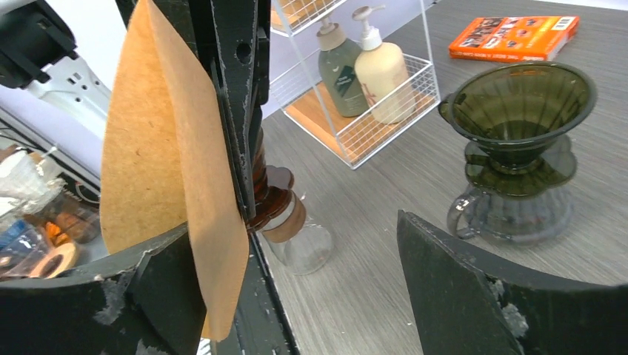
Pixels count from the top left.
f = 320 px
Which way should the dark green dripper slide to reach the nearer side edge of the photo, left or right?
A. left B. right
B
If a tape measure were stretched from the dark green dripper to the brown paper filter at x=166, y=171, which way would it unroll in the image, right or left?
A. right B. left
B
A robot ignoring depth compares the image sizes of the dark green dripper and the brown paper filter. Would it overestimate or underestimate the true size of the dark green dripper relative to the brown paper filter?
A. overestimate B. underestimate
B
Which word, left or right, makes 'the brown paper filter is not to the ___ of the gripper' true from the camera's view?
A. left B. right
B
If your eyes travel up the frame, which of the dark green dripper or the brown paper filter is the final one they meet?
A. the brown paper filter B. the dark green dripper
B
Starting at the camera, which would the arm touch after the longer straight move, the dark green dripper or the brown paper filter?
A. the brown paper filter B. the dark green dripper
B
